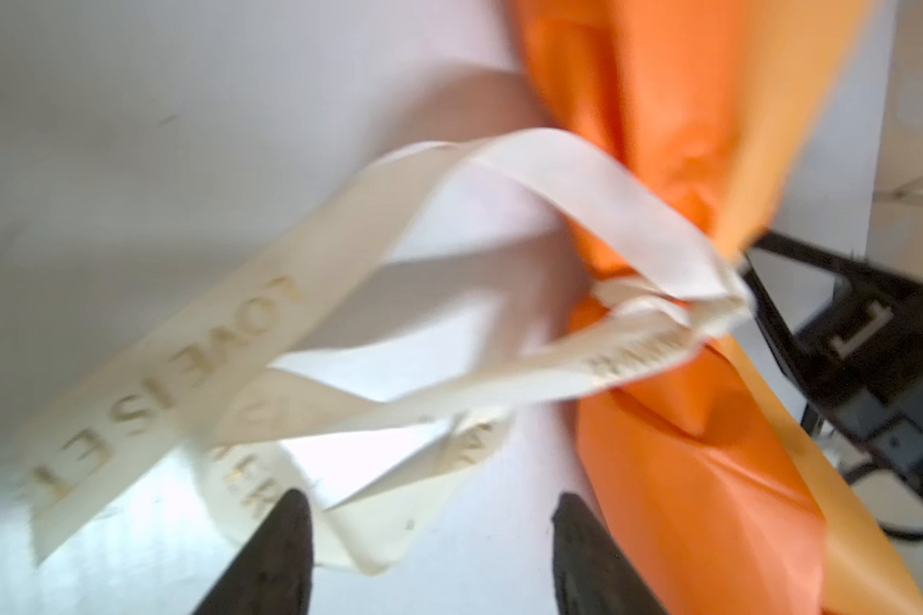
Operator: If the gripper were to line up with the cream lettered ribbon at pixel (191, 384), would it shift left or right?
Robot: Left, judging by the image.
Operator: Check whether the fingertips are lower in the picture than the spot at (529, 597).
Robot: No.
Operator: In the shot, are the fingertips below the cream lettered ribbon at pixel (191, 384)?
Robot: Yes.
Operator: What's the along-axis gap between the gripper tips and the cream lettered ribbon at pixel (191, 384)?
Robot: 35 mm.
